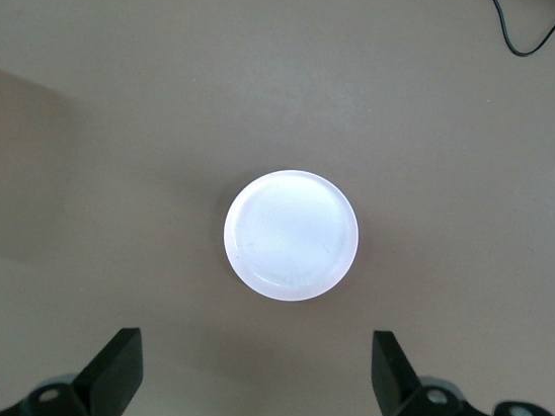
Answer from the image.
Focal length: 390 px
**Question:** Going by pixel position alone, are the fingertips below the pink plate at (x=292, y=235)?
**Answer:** Yes.

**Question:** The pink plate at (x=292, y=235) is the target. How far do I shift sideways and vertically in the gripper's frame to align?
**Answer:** It's 2.2 centimeters to the right and 3.9 centimeters down in the gripper's frame.

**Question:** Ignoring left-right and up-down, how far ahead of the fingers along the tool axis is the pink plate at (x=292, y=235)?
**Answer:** Around 39.1 centimeters to go.

